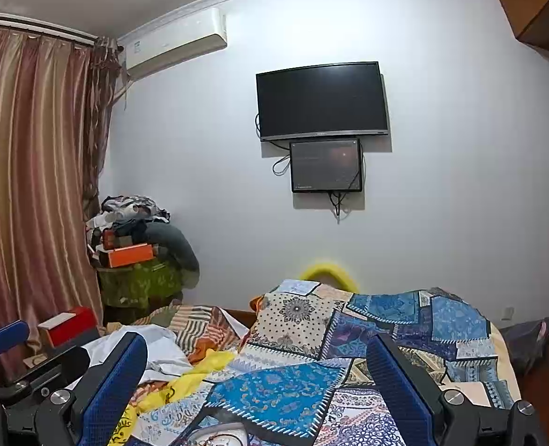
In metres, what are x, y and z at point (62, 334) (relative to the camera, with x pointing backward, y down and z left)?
(-0.951, 0.466, 0.933)

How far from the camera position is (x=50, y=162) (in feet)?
4.954

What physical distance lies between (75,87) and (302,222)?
2.041 meters

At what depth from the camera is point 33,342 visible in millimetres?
1168

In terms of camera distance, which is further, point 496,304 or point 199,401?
point 496,304

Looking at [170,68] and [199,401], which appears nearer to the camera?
[199,401]

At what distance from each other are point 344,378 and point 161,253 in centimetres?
147.8

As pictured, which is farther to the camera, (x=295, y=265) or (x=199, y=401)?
(x=295, y=265)

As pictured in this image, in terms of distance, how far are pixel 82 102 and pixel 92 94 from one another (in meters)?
0.107

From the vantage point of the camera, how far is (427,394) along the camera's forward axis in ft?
0.232

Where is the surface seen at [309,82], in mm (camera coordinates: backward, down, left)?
(-1531, -819, -209)

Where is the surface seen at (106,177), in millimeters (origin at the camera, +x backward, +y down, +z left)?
(-2119, -420, 1389)

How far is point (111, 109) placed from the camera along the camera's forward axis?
2.081m

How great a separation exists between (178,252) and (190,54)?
1.437 meters

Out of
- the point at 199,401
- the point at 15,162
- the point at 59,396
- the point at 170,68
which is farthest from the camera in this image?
the point at 170,68

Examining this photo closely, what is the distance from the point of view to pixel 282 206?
1.740m

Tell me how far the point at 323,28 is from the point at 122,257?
187.7cm

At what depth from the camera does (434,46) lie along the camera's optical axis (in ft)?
4.321

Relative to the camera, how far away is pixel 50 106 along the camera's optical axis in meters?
1.492

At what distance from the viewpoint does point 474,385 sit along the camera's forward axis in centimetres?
41.4

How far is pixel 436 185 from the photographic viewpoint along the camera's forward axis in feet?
4.719

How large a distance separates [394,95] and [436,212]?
2.295 ft

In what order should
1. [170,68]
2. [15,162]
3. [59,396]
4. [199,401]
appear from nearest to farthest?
[59,396] < [199,401] < [15,162] < [170,68]
